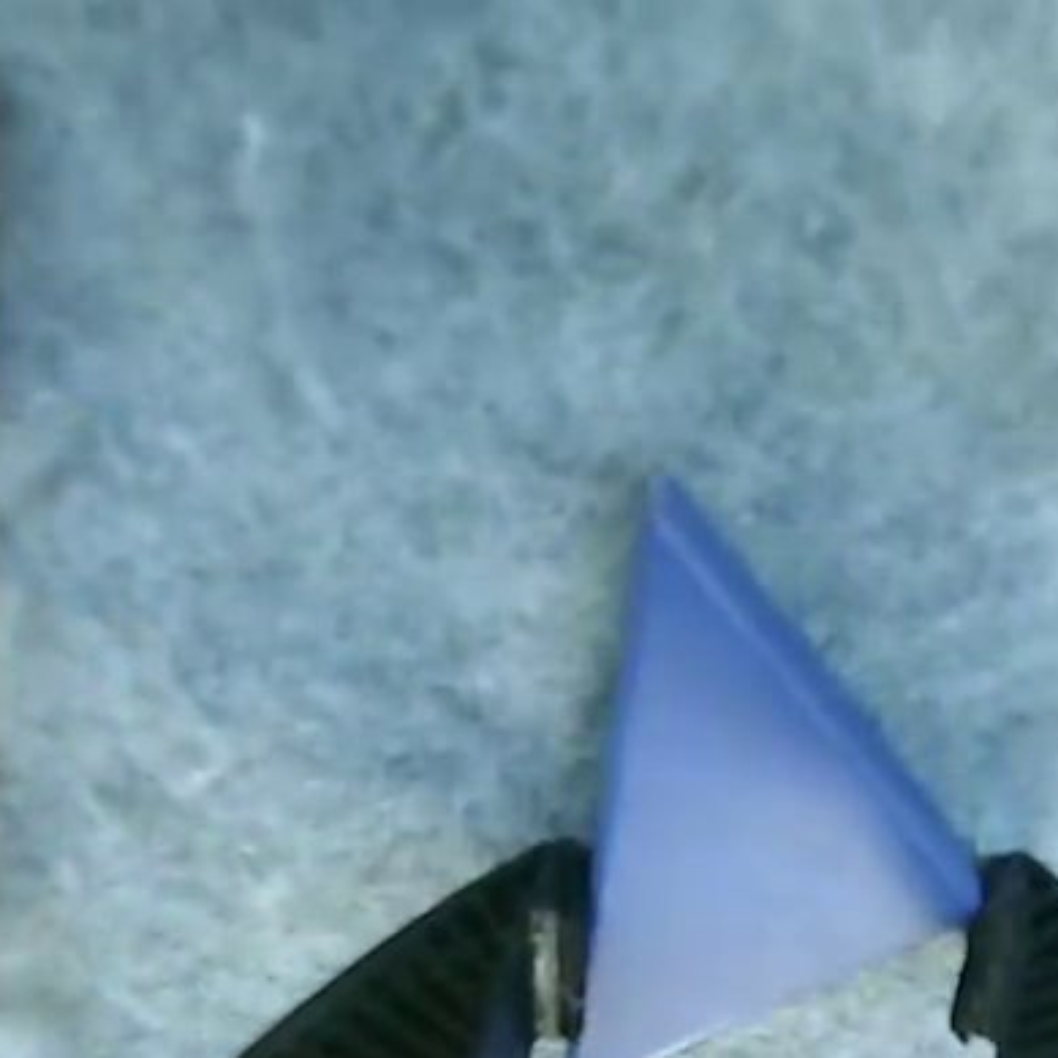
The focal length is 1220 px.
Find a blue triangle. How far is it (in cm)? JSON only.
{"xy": [752, 784], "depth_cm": 10.3}
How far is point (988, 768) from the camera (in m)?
0.108
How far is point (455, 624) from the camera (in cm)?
10.6
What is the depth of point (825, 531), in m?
0.098
